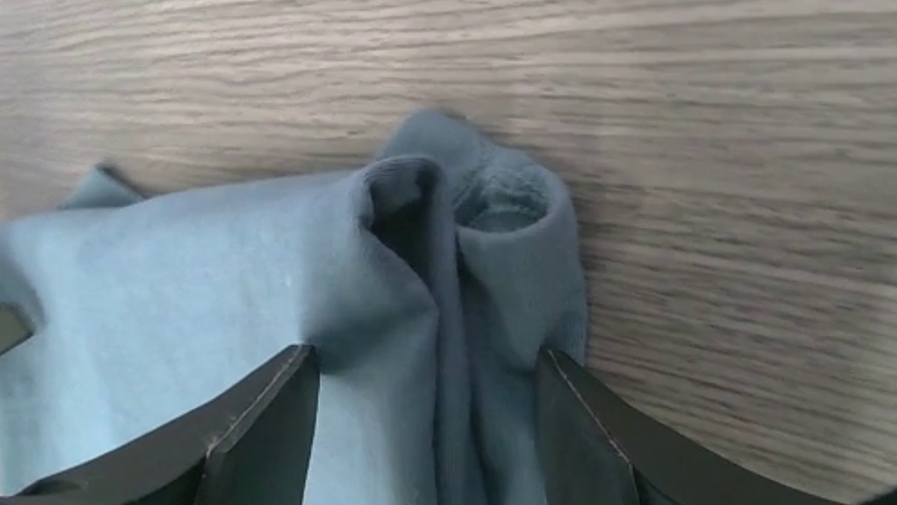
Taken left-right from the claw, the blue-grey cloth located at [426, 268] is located 0.1 centimeters to the right.
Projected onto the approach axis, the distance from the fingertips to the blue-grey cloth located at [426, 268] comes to 1.0 centimeters.
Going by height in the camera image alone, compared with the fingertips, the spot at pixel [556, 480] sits lower.
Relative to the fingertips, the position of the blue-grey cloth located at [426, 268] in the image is higher.
